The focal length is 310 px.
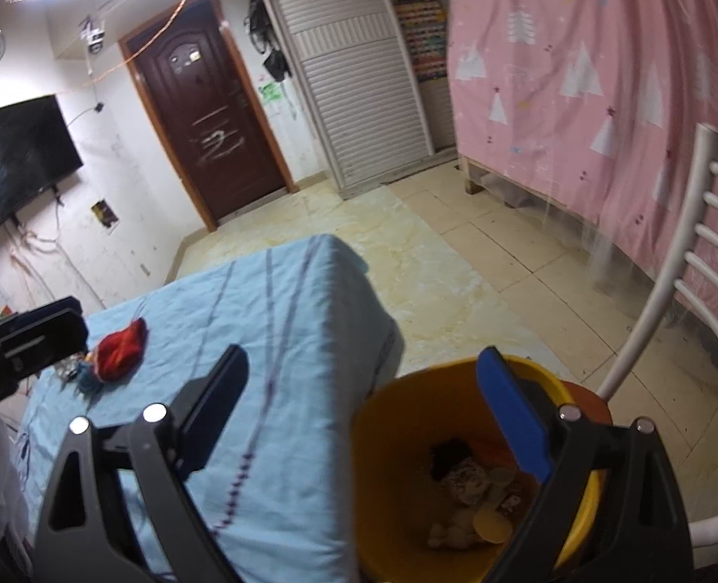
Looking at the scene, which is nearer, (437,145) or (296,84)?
(296,84)

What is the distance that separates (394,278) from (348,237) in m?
0.496

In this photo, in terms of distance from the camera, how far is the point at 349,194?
83.00 inches

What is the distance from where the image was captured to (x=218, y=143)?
7.145 ft

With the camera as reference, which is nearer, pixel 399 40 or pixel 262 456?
pixel 262 456

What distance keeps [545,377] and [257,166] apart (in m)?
2.676

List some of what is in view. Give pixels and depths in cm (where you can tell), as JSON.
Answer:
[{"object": "dark brown panelled door", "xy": [208, 126], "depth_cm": 206.3}, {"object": "black television", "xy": [14, 161]}, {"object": "scuffed white wall", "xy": [124, 196], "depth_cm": 168.2}, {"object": "white slatted chair", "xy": [681, 240]}]

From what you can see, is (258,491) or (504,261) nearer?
(258,491)

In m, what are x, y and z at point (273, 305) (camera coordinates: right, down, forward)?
(-0.072, 0.012, 0.249)

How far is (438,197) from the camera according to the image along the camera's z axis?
5.823 feet

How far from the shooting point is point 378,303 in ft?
1.153

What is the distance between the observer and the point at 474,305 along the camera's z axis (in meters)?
1.126

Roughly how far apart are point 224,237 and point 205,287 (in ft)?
7.487

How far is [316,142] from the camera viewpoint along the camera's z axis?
6.611ft

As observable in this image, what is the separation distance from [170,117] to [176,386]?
2665 millimetres

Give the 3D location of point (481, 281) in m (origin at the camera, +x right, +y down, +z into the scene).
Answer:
(0.508, -0.037, 1.201)

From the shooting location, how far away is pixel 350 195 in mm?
2111

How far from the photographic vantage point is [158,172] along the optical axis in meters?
2.063
